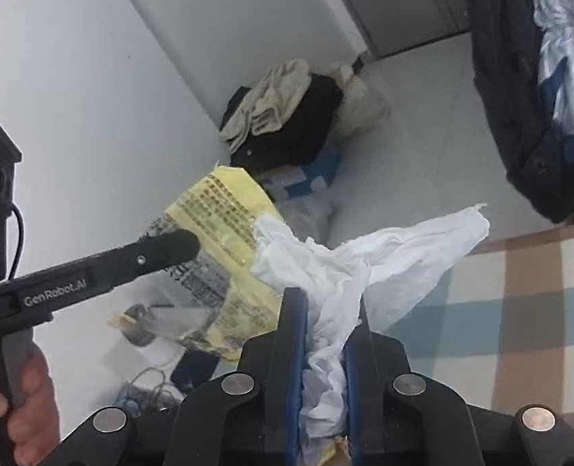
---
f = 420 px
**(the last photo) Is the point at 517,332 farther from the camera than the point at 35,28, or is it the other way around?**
The point at 35,28

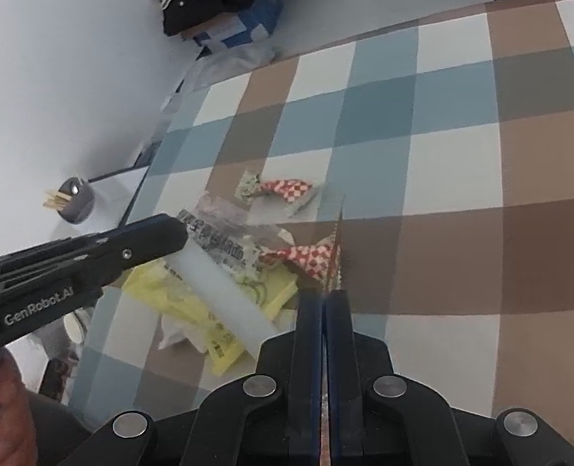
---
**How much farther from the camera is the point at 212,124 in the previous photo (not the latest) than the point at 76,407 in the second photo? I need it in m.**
1.25 m

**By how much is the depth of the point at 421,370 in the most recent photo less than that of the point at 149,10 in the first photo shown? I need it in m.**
1.19 m

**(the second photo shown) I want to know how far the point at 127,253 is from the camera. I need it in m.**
0.19 m

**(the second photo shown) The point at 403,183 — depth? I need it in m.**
0.26 m

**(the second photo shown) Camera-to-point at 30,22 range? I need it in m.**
0.94 m

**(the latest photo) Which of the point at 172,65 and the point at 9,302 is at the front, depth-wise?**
The point at 9,302

